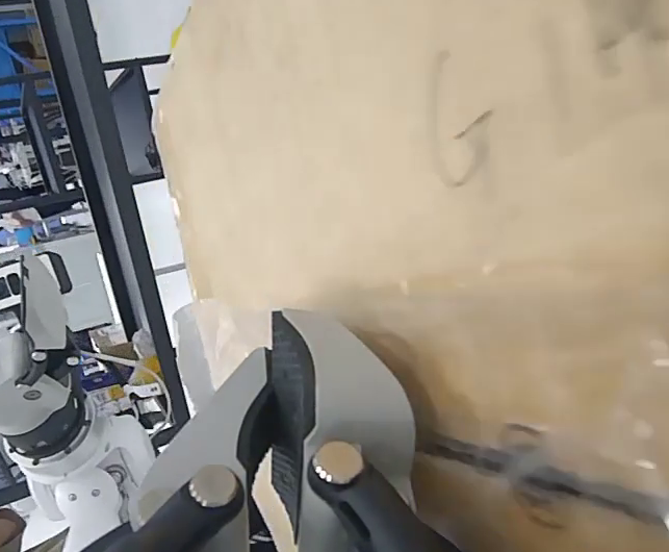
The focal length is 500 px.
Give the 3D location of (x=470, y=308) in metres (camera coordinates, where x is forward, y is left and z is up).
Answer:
(0.082, -0.022, -0.006)

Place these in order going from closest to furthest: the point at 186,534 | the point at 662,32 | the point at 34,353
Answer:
1. the point at 662,32
2. the point at 186,534
3. the point at 34,353

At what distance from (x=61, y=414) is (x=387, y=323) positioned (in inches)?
12.81

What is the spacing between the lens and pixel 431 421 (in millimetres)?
97

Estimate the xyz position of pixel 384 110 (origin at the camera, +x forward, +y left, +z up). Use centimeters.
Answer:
(8.6, -0.8, 2.7)

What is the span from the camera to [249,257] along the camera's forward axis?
15.4 centimetres

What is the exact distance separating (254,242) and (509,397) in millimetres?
91

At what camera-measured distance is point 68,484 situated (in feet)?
1.210

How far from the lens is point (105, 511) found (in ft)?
1.261

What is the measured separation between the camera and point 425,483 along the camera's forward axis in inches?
4.08

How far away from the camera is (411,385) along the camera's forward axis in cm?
9.9

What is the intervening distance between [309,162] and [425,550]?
3.08 inches

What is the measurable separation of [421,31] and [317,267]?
59mm

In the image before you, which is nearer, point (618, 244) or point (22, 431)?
point (618, 244)

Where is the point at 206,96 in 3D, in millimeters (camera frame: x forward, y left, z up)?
(150, 38, 52)

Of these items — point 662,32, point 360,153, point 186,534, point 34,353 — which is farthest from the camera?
point 34,353

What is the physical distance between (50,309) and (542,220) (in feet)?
1.026

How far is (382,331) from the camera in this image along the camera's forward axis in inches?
4.08

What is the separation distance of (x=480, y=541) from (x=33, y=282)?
0.302 meters

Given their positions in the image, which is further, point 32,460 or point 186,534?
point 32,460

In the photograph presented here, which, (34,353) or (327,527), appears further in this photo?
(34,353)

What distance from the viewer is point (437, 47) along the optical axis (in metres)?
0.074

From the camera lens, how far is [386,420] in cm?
9.2
